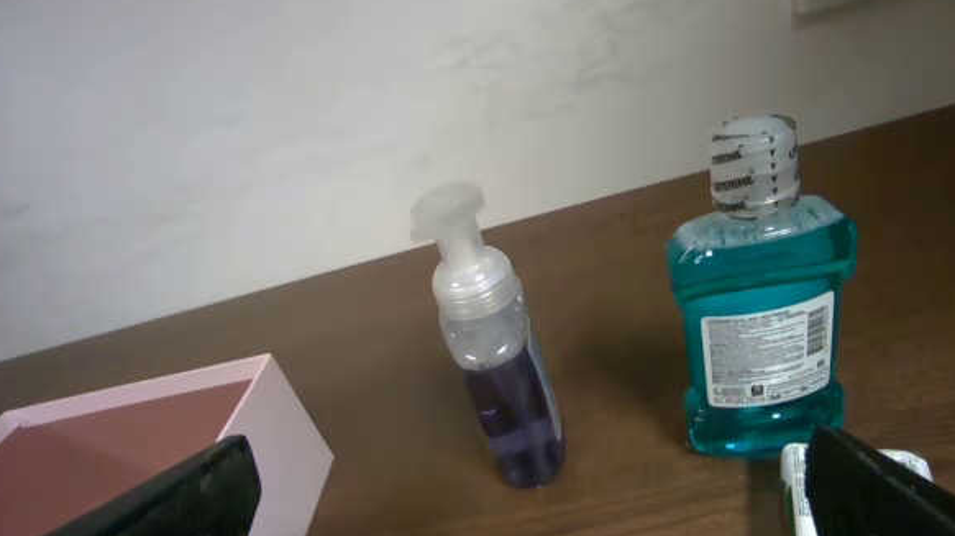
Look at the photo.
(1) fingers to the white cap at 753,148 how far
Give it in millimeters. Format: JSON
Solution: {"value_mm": 157}
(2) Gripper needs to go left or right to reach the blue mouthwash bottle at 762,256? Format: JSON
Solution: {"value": "right"}
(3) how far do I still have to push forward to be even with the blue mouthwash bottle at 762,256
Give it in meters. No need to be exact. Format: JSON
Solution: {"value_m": 0.13}
